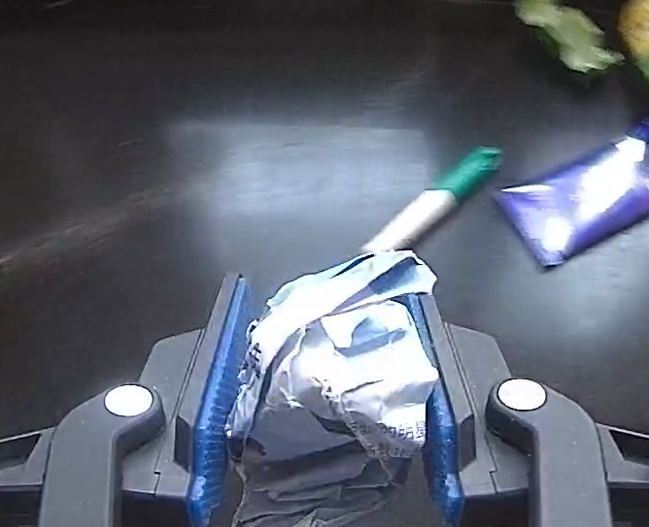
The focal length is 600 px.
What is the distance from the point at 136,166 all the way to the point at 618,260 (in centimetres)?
28.2

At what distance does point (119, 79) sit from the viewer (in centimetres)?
38.2

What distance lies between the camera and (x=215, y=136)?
0.35m

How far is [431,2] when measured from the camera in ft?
1.38

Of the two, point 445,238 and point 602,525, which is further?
point 445,238

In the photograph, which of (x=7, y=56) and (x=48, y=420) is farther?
(x=7, y=56)

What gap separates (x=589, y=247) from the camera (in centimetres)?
30.7

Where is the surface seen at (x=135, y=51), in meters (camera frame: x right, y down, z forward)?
(-0.138, -0.149, 0.397)

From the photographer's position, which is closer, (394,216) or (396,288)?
(396,288)

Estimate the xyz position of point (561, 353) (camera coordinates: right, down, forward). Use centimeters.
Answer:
(11.5, 4.8, 27.7)

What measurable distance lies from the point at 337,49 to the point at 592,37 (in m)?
0.18

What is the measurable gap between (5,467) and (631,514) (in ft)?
0.28

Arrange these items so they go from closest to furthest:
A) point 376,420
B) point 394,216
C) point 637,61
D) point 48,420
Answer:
1. point 376,420
2. point 48,420
3. point 394,216
4. point 637,61

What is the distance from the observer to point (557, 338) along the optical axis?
0.28 meters

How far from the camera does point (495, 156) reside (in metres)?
0.33

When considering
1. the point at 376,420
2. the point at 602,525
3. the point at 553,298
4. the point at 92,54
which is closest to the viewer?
the point at 602,525

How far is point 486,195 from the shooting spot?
0.33m

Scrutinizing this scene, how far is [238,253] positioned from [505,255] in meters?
0.14

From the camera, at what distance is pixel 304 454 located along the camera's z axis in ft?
0.30

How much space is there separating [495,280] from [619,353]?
0.08 metres

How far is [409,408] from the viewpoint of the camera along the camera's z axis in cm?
8.6

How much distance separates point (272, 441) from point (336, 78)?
325 mm

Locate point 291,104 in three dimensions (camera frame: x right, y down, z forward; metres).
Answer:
(-0.021, -0.100, 0.366)
